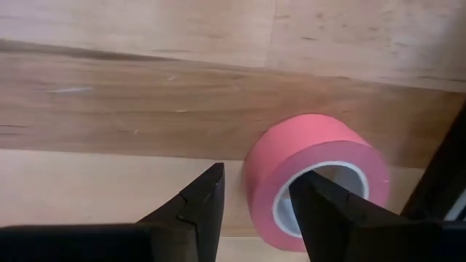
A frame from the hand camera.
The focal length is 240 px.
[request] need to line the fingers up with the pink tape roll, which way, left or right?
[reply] The pink tape roll? right.
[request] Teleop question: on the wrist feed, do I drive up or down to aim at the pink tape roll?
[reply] Needs to go up.
